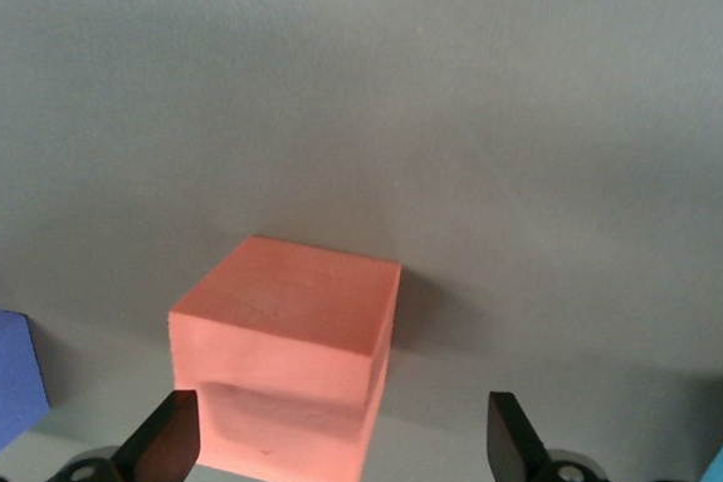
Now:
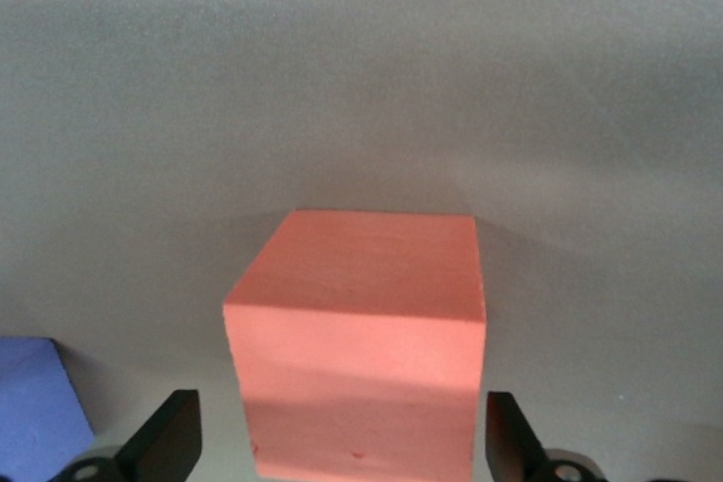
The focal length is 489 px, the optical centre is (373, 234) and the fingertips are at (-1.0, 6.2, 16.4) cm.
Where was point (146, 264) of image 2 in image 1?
[119, 262]
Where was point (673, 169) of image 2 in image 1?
[567, 251]
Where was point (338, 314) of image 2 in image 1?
[259, 333]
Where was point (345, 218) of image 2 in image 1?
[291, 250]
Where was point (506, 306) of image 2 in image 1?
[422, 344]
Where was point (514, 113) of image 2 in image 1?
[441, 185]
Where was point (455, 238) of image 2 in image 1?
[378, 281]
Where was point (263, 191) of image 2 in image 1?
[227, 216]
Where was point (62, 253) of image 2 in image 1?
[46, 241]
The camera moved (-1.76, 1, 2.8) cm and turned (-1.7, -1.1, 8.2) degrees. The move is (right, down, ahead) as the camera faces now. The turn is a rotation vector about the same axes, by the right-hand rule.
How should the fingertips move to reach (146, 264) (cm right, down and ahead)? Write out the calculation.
In image 1: (119, 262)
Lens distortion: small
Without the rotation = (119, 262) rotated by (1.7, 1.1, -8.2) degrees = (137, 282)
Parallax in y = 282 − 264 = 18 px
Pixels from centre = 282 − 234 = 48 px
Depth = (focal length × move down − pixels from centre × move ahead) / parallax = (489 × 1 − 48 × 2.8) / 18 = (489 − 134.4) / 18 = 354.6 / 18 = 19.7 cm
Right of the camera = (x − centre x) × depth / focal length = (146 − 373) × 19.7 / 489 = -9.1 cm
Down from the camera = (y − centre y) × depth / focal length = (264 − 234) × 19.7 / 489 = 1.2 cm
Offset = (right, down, depth) − fingertips = (-9.1, 1.2, 19.7) − (-1.0, 6.2, 16.4) = (-8.1, -5.0, 3.3) cm
Would the fingertips close on that exact spot? no
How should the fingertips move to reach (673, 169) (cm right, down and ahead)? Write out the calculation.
In image 1: (567, 251)
Lens distortion: small
Without the rotation = (567, 251) rotated by (1.7, 1.1, -8.2) degrees = (577, 208)
Parallax in x = 577 − 673 = -96 px
Pixels from centre = 577 − 373 = 204 px
Depth = (focal length × move right − pixels from centre × move ahead) / parallax = (489 × (-1.76) − 204 × 2.8) / (-96) = (-860.64 − 571.2) / (-96) = -1431.84 / (-96) = 14.9 cm
Right of the camera = (x − centre x) × depth / focal length = (673 − 373) × 14.9 / 489 = 9.1 cm
Down from the camera = (y − centre y) × depth / focal length = (169 − 234) × 14.9 / 489 = -2.0 cm
Offset = (right, down, depth) − fingertips = (9.1, -2.0, 14.9) − (-1.0, 6.2, 16.4) = (10.1, -8.2, -1.5) cm
Would the fingertips close on that exact spot? no
